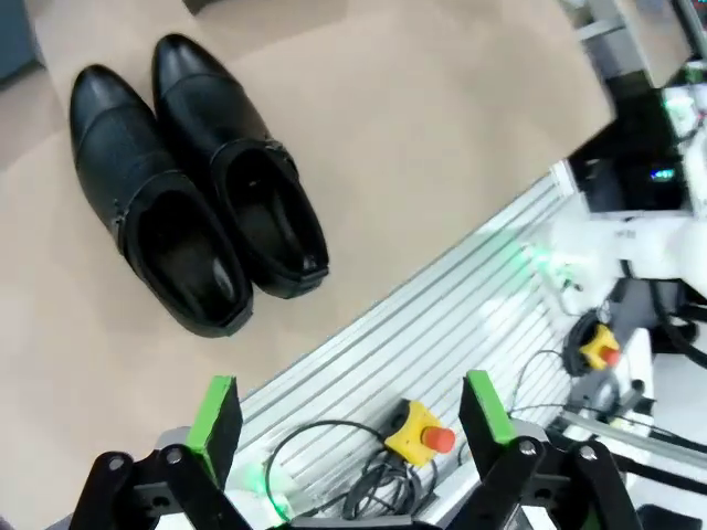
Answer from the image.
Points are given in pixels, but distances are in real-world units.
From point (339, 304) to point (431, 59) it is thirty-four centimetres.
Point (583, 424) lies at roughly seventy-two centimetres from the camera.
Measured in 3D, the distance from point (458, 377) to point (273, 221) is forty-eight centimetres.
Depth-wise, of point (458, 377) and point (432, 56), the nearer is point (432, 56).
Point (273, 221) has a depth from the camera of thirty-one centimetres.
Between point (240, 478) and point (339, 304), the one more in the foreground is point (339, 304).
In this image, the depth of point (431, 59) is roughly forty-seven centimetres.
